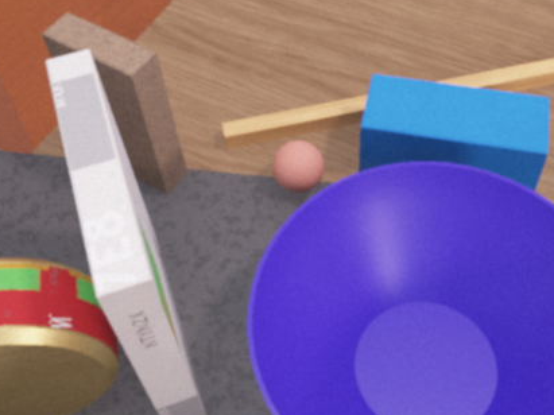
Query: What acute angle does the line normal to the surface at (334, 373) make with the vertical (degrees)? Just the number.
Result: 47
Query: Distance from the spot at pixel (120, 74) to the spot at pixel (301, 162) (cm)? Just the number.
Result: 10
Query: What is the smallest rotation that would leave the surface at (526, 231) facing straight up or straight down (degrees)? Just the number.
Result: 55
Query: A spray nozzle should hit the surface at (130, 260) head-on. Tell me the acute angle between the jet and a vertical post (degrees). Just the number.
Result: 0
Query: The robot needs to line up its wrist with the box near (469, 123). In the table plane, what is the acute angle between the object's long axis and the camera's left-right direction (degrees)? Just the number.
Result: 13
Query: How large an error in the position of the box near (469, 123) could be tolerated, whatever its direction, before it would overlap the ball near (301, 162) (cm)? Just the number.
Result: 2
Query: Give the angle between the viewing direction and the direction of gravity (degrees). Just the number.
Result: 34
